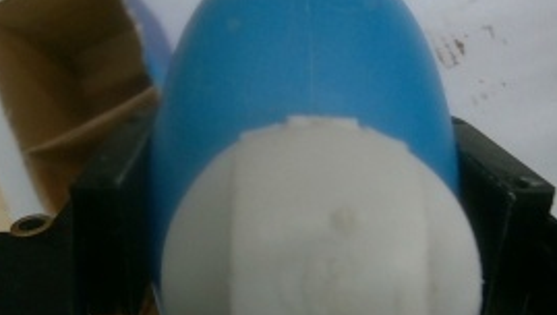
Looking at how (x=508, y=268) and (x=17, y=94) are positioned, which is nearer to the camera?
(x=508, y=268)

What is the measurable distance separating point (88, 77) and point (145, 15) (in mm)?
85

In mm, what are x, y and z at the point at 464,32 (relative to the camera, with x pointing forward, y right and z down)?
(443, 181, -123)

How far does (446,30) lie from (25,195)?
1.487ft

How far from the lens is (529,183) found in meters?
0.077

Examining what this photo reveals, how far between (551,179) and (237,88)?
18.54 inches

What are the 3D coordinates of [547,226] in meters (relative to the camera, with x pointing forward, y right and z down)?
(0.077, 0.044, 0.011)

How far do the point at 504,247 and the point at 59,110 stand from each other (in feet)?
1.144

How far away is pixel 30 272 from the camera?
0.061 meters

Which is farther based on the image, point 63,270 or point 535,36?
point 535,36

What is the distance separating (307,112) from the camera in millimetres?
69

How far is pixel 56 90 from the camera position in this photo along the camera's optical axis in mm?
359

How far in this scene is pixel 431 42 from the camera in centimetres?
44.3

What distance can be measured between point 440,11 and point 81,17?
0.334m

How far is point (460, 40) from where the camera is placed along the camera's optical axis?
1.456 ft

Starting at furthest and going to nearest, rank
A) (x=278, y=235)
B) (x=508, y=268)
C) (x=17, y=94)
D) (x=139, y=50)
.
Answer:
(x=139, y=50) > (x=17, y=94) > (x=508, y=268) > (x=278, y=235)

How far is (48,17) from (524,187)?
351 millimetres

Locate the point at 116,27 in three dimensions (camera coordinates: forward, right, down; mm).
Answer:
(408, -154, -123)

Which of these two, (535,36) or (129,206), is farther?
(535,36)

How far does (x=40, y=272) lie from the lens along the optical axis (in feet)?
0.199

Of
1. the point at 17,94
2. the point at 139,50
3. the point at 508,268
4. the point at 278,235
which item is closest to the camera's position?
the point at 278,235

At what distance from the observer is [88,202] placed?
7.1cm

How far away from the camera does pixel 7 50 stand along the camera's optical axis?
0.297 m
